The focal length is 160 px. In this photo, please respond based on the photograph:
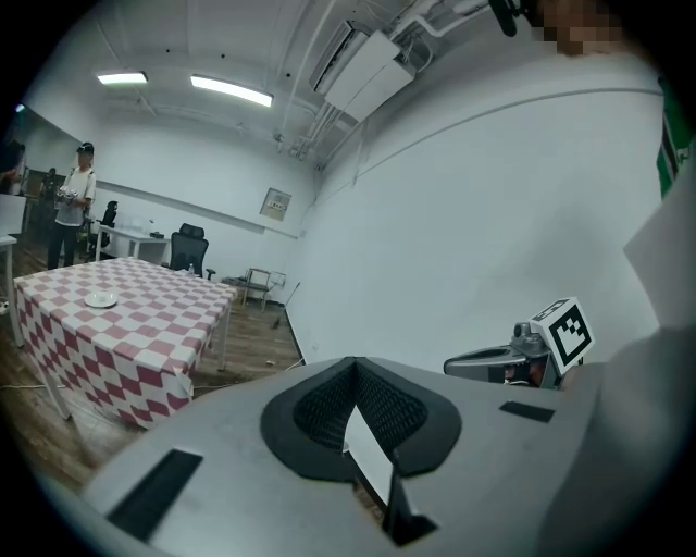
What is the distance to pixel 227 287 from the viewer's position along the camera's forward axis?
3.412 feet

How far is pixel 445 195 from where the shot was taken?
690mm

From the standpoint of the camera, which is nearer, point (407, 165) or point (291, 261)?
point (407, 165)

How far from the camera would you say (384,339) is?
2.717 feet

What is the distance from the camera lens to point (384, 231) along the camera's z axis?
1.043 meters

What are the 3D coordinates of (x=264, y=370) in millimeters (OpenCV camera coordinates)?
(-815, 863, 1324)

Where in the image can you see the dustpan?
[370,457]

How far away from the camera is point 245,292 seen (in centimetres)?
256.0

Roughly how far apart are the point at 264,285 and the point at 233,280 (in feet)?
1.916

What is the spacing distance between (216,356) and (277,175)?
3116mm

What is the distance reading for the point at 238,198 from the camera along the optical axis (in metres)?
2.486

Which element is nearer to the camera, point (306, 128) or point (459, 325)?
point (459, 325)

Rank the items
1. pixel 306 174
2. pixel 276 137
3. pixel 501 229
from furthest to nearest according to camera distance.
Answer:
pixel 306 174 → pixel 276 137 → pixel 501 229

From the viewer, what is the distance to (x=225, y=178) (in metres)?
2.275

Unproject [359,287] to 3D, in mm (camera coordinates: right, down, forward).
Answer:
(53, 63, 1128)

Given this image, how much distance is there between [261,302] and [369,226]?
2.734 m

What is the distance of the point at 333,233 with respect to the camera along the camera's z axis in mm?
1782

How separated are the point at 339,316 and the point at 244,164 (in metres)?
3.258
